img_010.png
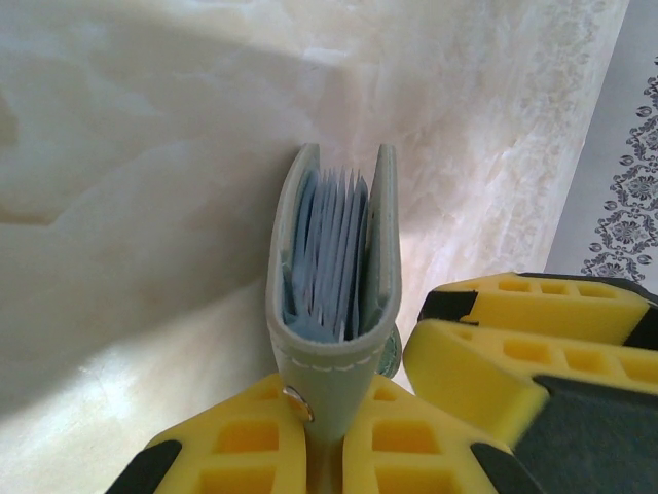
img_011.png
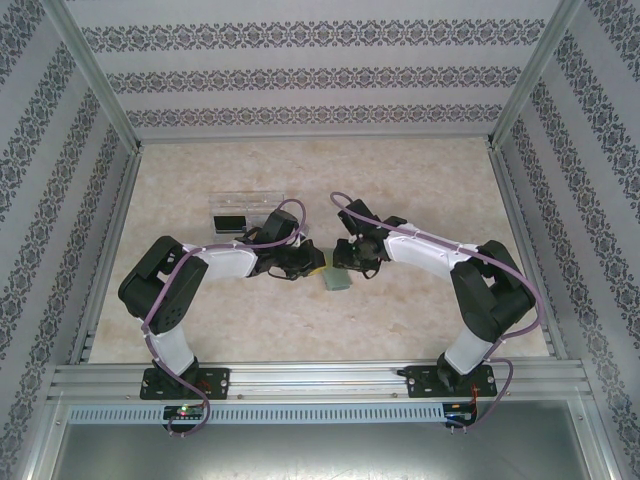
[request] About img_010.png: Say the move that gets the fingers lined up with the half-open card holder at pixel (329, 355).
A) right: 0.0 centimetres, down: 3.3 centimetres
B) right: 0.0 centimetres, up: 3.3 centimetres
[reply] B
